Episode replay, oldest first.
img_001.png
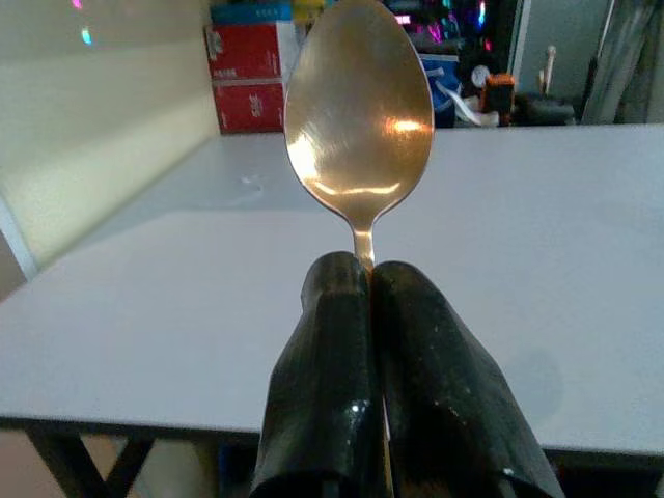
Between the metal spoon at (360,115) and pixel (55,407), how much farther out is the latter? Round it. 5 inches
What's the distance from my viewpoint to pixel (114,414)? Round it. 10 inches
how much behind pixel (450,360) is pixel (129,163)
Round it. 20 inches
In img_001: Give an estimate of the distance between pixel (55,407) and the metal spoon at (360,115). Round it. 10 inches
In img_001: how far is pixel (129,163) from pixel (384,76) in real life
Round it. 21 inches
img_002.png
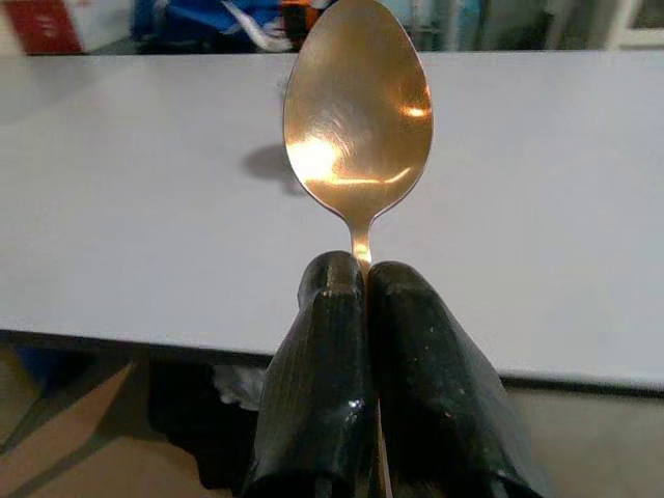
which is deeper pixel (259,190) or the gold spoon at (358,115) pixel (259,190)
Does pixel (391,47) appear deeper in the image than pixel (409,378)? yes
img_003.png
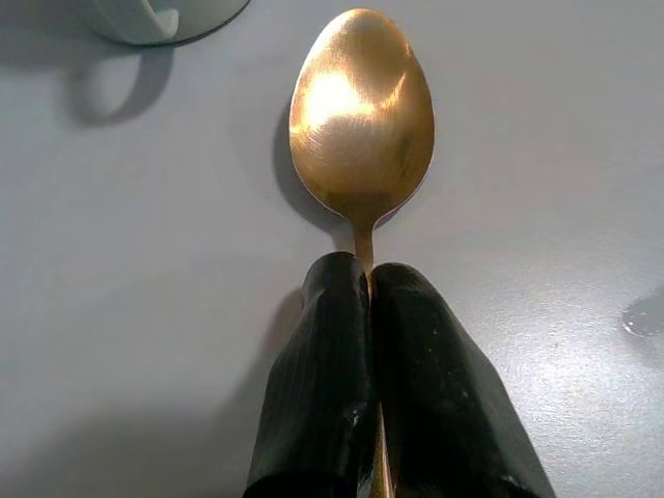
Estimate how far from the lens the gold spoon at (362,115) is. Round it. 5 inches
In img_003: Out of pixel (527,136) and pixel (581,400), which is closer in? pixel (581,400)
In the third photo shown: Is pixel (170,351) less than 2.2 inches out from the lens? no
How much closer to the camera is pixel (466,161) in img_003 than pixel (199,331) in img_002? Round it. 4 inches
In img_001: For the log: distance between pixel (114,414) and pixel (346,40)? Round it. 9 inches
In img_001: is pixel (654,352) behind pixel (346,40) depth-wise yes
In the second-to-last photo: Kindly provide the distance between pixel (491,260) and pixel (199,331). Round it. 7 inches
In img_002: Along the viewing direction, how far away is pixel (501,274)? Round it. 10 inches
